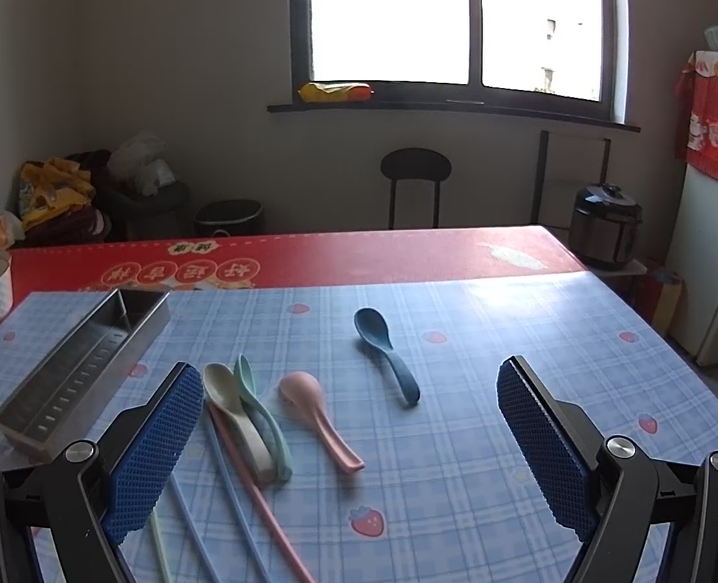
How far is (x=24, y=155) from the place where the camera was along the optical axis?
0.877m

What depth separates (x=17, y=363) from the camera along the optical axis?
1.266ft

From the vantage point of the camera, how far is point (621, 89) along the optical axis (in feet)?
4.406

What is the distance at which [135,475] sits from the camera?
73 millimetres

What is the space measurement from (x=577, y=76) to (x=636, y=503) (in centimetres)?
192.3

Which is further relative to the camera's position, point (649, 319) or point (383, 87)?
point (649, 319)

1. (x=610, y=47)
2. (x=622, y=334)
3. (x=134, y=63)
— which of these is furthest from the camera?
(x=610, y=47)

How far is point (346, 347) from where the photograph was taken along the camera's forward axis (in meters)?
0.461

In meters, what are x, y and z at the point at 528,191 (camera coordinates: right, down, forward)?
(0.692, -0.396, 1.501)

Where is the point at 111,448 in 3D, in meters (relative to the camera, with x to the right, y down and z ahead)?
(-0.053, 0.036, 0.071)

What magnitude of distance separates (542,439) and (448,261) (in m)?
0.586

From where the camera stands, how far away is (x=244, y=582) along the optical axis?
0.219m

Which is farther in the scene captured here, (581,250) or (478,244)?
(581,250)

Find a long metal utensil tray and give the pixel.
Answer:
(86, 370)

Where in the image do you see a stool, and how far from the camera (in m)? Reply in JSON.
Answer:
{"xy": [416, 164], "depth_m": 1.330}

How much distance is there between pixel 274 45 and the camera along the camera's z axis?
1172mm

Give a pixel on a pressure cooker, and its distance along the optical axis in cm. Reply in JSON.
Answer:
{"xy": [608, 220], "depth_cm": 117.0}

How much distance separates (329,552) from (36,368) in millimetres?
356

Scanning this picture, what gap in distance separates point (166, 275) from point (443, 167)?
1.012 m

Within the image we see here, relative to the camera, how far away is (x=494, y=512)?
0.883 feet
